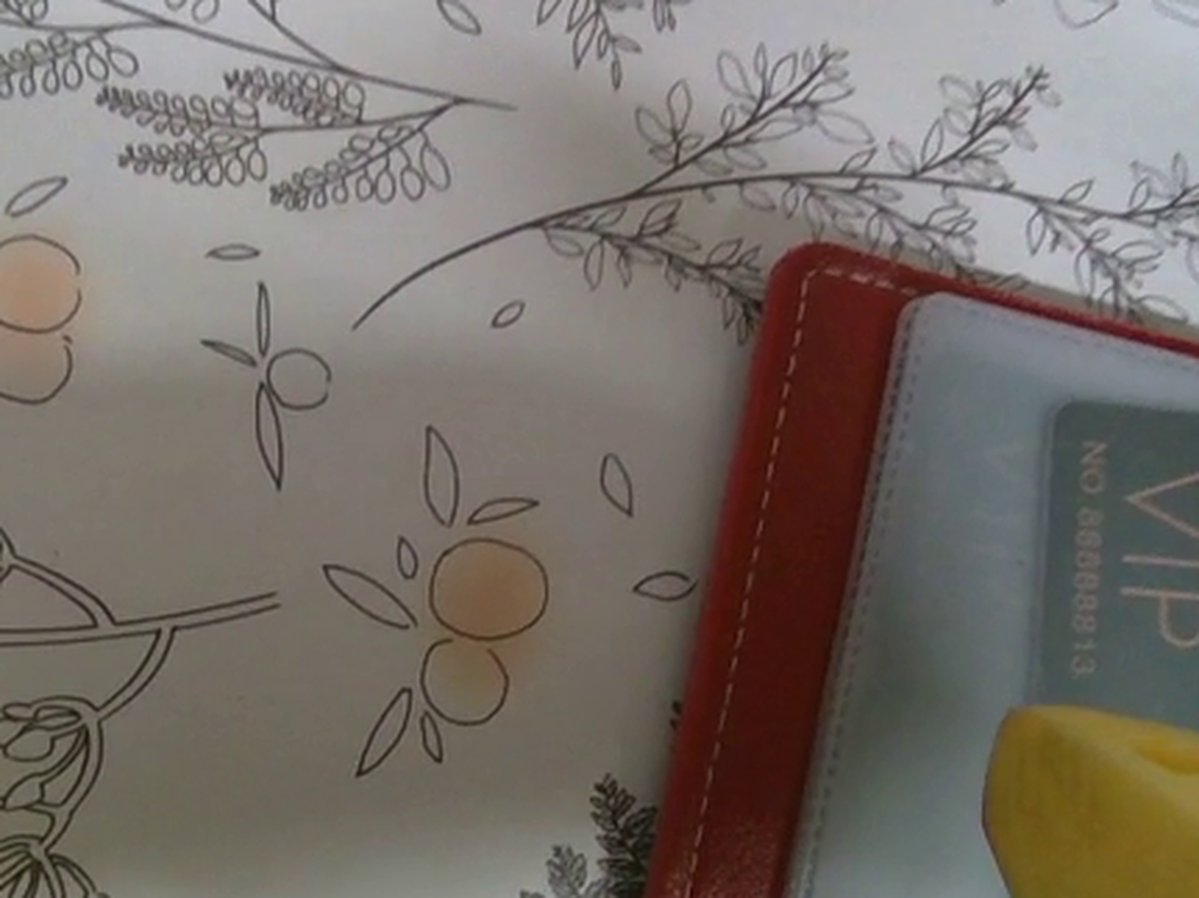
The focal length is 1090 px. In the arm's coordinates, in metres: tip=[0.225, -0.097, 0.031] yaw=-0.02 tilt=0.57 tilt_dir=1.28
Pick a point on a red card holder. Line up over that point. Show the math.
Red card holder: at (788, 529)
Where the gripper would land: (429, 708)
Error right in the picture ≈ 0.038 m
Error up in the picture ≈ 0.019 m
Picture right, in the arm's axes = (cos(yaw), sin(yaw)) = (cos(-0.02), sin(-0.02)) = (1.000, -0.020)
Picture up, in the arm's axes = (-sin(yaw), cos(yaw)) = (0.020, 1.000)
Move = error right × picture right + error up × picture up = 0.038 × (1.000, -0.020) + 0.019 × (0.020, 1.000) = (0.038, 0.018) m
Target = tip + move = (0.225, -0.097) + (0.038, 0.018) = (0.263, -0.079) m
Length of the move = √(0.038² + 0.018²) = 0.042 m
Lined up before moving (within 0.02 m)? 0.042 ≥ 0.02, so no
